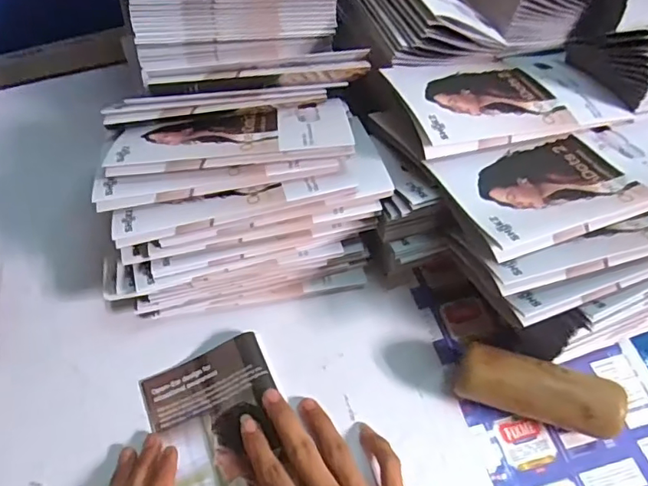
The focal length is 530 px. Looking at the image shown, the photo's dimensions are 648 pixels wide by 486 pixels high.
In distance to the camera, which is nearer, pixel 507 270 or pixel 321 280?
pixel 507 270

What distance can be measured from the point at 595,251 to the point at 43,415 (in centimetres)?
41.2

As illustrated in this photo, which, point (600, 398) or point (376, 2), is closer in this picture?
point (600, 398)

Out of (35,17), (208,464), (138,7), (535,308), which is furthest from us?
(35,17)

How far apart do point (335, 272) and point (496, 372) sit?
0.143 metres

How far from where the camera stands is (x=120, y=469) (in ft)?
1.216

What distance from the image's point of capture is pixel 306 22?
1.530 feet

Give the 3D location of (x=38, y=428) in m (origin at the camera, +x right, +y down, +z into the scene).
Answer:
(-0.218, 0.142, 0.392)

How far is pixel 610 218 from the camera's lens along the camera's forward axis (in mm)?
365

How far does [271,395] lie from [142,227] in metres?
0.151

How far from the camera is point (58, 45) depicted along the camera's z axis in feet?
2.065

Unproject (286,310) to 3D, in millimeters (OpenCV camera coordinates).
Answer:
(-32, 56, 443)

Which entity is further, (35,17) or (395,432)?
(35,17)

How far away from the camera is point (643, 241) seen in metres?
0.351

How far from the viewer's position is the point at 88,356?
0.423m

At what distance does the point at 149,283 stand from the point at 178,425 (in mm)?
110

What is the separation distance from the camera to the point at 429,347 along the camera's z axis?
1.400ft

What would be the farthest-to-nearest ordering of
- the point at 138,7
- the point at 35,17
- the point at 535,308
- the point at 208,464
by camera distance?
the point at 35,17 > the point at 138,7 > the point at 208,464 > the point at 535,308

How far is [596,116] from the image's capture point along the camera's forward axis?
0.426 m

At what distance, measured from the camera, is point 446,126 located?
15.38 inches

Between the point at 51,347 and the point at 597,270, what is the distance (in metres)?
0.409

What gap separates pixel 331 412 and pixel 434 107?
23.9 centimetres

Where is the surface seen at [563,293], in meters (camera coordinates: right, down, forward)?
(0.150, 0.032, 0.348)
